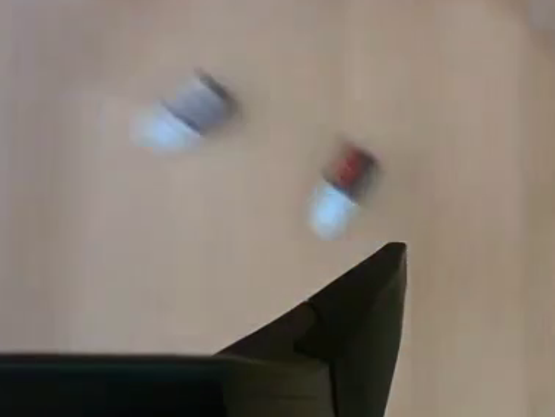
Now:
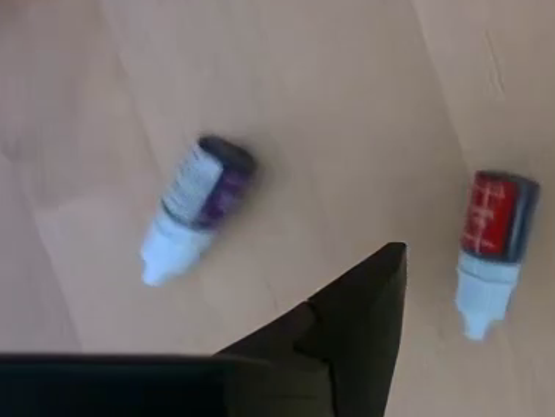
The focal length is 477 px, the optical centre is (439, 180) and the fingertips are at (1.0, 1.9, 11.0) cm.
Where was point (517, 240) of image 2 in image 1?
[359, 186]
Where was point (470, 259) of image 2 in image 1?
[326, 184]
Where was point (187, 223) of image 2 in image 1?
[185, 121]
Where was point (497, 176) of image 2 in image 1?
[359, 151]
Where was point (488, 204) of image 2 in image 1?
[348, 161]
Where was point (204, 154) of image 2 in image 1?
[204, 86]
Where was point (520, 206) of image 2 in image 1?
[367, 170]
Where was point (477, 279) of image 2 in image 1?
[330, 198]
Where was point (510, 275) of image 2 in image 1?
[348, 202]
